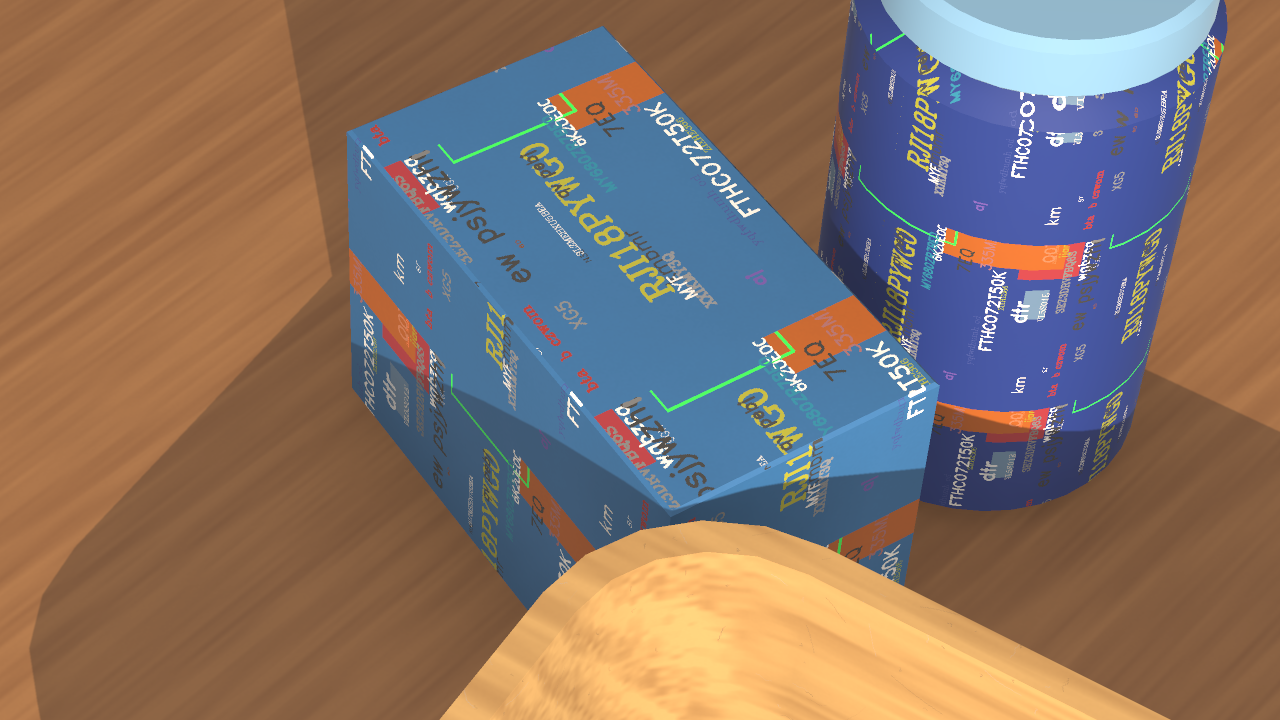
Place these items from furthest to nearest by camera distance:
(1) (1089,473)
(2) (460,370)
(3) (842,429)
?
(1) (1089,473), (2) (460,370), (3) (842,429)

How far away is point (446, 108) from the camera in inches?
27.75

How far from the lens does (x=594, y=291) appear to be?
0.67 metres

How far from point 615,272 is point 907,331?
0.07 metres

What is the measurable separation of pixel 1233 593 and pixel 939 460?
0.07 meters

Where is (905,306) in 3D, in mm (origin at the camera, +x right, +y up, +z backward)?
(56, 11, -700)

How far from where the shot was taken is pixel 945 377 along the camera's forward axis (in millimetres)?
709

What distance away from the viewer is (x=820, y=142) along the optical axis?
82.2 centimetres

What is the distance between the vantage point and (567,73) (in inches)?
28.11

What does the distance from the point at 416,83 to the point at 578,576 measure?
239mm

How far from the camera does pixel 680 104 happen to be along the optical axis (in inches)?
32.64

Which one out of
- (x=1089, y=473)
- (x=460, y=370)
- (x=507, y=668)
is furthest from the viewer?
(x=1089, y=473)

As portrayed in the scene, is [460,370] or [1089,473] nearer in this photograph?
[460,370]

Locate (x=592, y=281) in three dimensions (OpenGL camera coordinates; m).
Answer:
(-0.010, 0.016, -0.674)

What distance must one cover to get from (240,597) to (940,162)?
0.18 meters

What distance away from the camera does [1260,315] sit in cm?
79.1

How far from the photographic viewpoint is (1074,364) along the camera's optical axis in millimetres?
707

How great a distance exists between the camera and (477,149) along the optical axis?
27.45 inches

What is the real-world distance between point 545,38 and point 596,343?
196 millimetres

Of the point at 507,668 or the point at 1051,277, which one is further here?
the point at 1051,277

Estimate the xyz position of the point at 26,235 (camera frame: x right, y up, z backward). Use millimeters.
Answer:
(-145, 29, -788)

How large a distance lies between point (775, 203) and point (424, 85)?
0.09 metres
